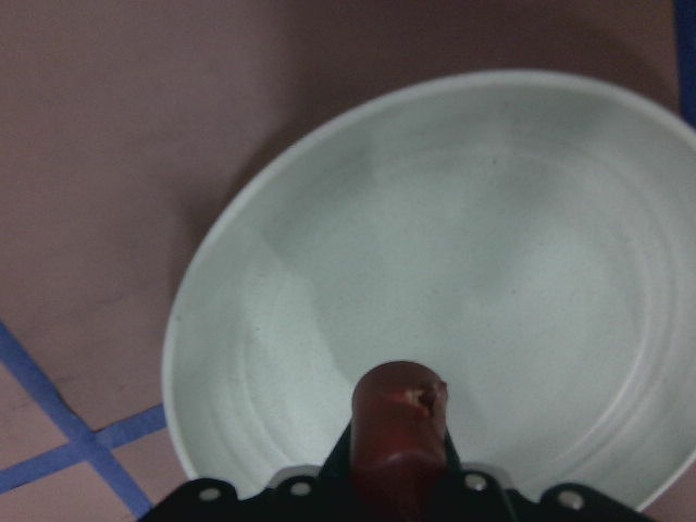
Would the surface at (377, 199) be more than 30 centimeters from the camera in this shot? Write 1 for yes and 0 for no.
0
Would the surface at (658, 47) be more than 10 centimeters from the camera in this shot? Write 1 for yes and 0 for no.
1
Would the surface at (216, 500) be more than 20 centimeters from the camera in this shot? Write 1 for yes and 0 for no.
0
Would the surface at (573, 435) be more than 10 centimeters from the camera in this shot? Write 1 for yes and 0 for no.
1
